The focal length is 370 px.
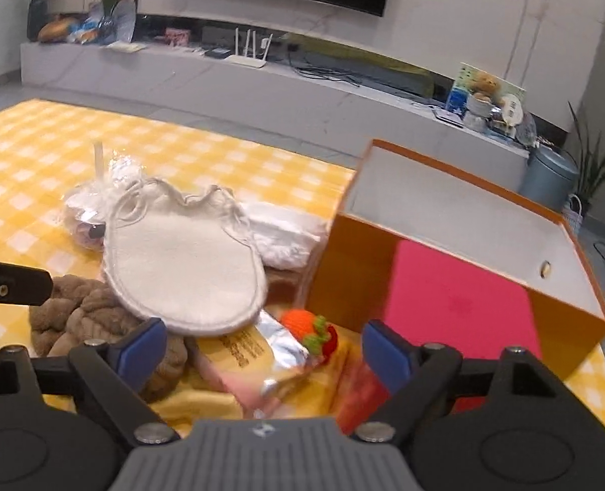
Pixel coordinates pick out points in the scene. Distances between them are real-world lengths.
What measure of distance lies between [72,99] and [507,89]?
2369 mm

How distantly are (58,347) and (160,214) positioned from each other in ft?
0.443

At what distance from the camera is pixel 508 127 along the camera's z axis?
1612 millimetres

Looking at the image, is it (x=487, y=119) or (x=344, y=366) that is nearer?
(x=344, y=366)

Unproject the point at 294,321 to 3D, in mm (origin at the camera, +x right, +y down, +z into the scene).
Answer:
(-6, 60, 294)

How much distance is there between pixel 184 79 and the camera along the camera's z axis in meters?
1.703

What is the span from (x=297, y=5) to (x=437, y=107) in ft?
2.852

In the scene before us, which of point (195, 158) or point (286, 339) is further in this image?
point (195, 158)

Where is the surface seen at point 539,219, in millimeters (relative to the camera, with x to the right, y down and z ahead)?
(316, -32, 426)

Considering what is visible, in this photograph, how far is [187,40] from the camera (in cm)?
180.8

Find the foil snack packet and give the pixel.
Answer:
[267,351]

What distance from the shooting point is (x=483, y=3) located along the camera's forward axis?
1.391 meters

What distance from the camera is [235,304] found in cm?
26.9

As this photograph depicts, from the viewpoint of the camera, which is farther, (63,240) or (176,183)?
(176,183)

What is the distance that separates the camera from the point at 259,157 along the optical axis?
59.3 centimetres

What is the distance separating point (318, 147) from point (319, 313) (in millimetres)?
1514

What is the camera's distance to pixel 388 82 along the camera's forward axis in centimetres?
176.3

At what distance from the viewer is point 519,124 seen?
1609 millimetres

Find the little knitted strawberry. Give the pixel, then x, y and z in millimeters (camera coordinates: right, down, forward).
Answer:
(309, 331), at (6, 67, 288)
